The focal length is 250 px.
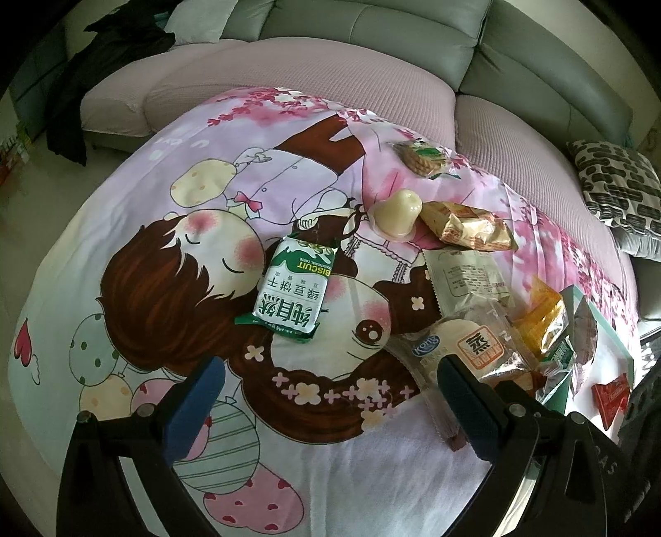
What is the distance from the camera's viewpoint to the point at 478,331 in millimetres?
150

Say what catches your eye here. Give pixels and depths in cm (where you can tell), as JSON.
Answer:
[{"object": "grey sofa", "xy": [372, 37]}, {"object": "clear bun packet", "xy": [471, 345]}, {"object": "jelly cup", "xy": [398, 212], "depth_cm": 19.8}, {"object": "patterned pillow", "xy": [620, 186]}, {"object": "green-and-white biscuit packet", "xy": [291, 291], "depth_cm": 16.0}, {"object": "cartoon-printed cloth", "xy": [173, 264], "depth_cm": 17.1}]

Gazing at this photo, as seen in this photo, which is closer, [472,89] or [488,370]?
[488,370]

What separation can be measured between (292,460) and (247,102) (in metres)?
0.41

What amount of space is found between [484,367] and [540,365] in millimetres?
60

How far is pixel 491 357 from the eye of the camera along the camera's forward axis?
13.5cm

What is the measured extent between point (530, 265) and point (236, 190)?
326mm

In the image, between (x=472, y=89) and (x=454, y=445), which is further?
(x=472, y=89)

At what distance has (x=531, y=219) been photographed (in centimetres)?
27.2

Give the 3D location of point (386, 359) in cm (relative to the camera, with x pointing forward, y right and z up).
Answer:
(17.1, 4.0, -5.3)

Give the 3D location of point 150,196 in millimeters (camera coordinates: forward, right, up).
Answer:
(191, -173, 86)

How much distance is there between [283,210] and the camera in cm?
20.2

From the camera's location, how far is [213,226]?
189mm

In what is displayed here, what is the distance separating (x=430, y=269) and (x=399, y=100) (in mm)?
378

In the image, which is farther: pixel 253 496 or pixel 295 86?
pixel 295 86

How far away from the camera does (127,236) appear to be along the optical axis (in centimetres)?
17.1

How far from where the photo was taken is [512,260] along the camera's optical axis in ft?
0.76

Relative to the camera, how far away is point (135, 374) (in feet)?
0.43
